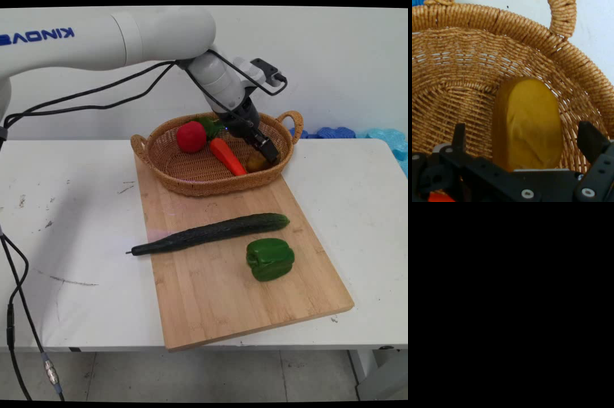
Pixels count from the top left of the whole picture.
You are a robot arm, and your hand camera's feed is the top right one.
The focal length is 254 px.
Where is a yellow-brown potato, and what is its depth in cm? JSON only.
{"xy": [530, 121], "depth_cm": 19.2}
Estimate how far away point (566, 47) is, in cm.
18.8
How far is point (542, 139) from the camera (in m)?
0.190
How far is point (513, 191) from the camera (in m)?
0.095
